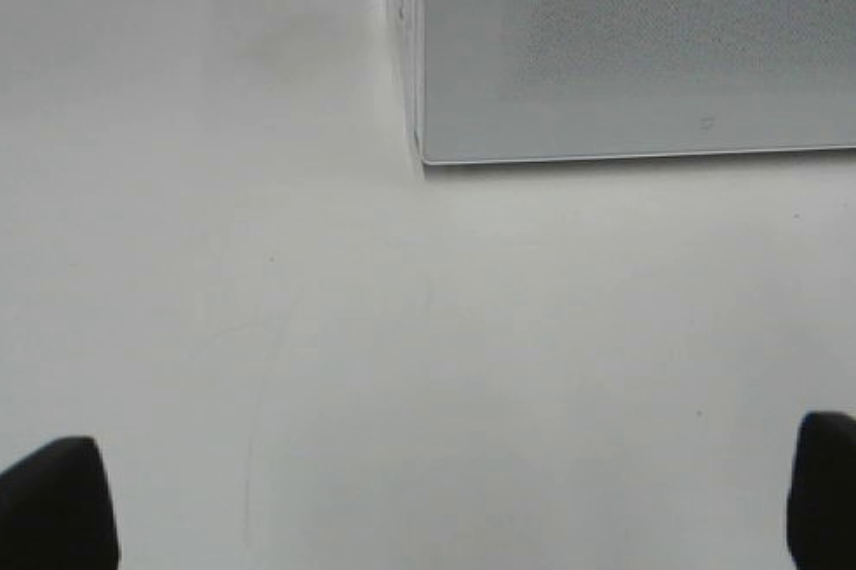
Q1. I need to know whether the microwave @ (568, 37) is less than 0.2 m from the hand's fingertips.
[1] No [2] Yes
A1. 1

